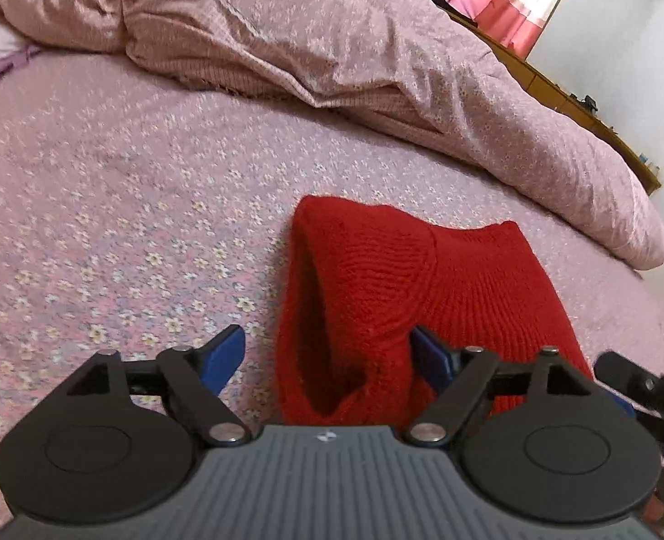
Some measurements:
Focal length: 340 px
What depth does the camera see the surface at (x=114, y=216) at?

The surface at (x=114, y=216) lies at roughly 8.6 inches from the camera.

What's the range from the camera to the surface at (x=540, y=506)?

The range from the camera to the surface at (x=540, y=506) is 1.5 inches.

Measure the surface at (x=540, y=506) to the surface at (x=114, y=216), straight line.

A straight line from the surface at (x=540, y=506) to the surface at (x=114, y=216) would be 11.0 inches long.

The surface at (x=111, y=189) and the surface at (x=274, y=415): which of them is farther from the lens?

In this photo, of the surface at (x=111, y=189) and the surface at (x=274, y=415), the more distant one is the surface at (x=111, y=189).

Which sits further from the lens, the surface at (x=523, y=7) or the surface at (x=429, y=57)?

Of the surface at (x=429, y=57) and the surface at (x=523, y=7), the one farther from the camera is the surface at (x=523, y=7).

What depth would a depth sensor at the camera report for the surface at (x=470, y=206)?

The camera is separated from the surface at (x=470, y=206) by 17.6 inches.

